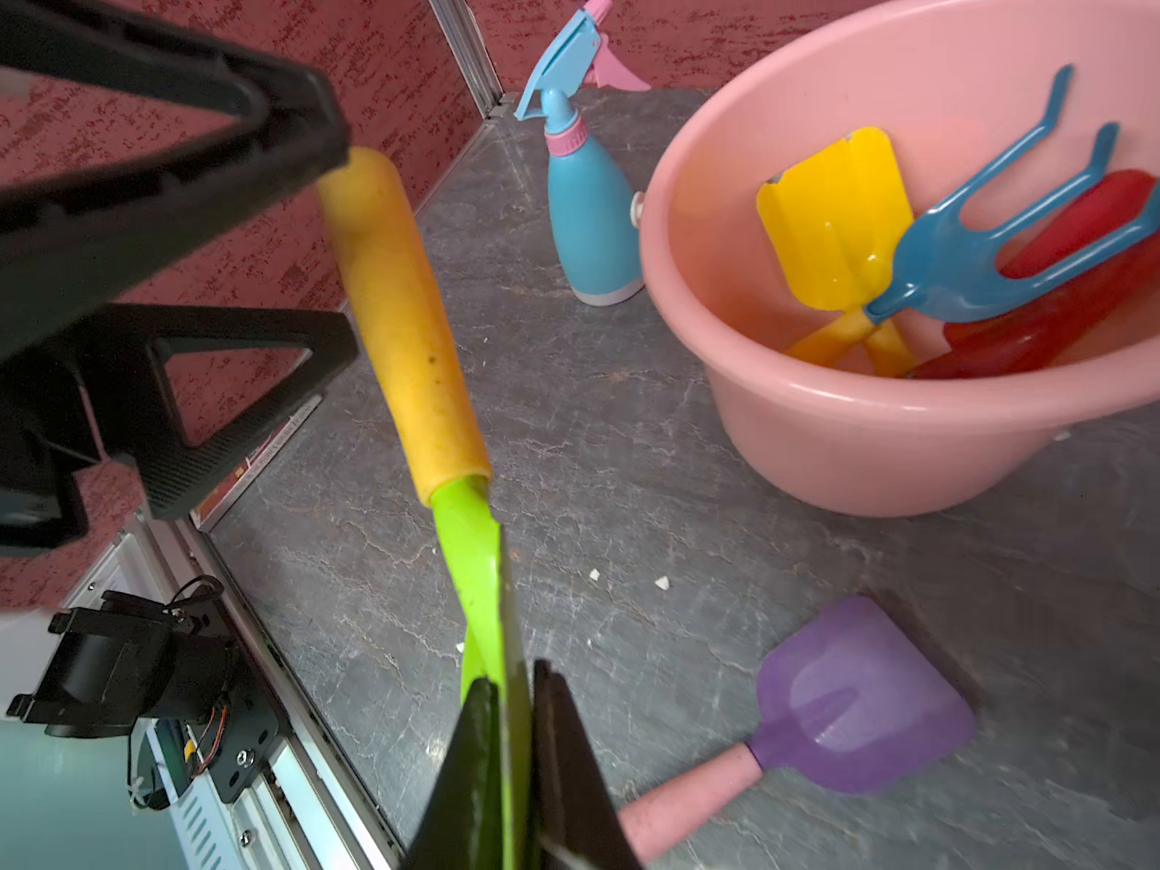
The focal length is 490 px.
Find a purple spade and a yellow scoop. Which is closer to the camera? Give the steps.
Purple spade: pixel (864, 714), depth ≈ 25.4 cm
Yellow scoop: pixel (835, 209), depth ≈ 28.9 cm
Compare the depths: 25.4 < 28.9
Closer to the camera: purple spade
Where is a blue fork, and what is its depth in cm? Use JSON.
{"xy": [946, 282], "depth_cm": 25.1}
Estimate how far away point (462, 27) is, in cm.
70.5
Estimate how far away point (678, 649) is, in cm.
31.3
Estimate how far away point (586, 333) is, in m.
0.463
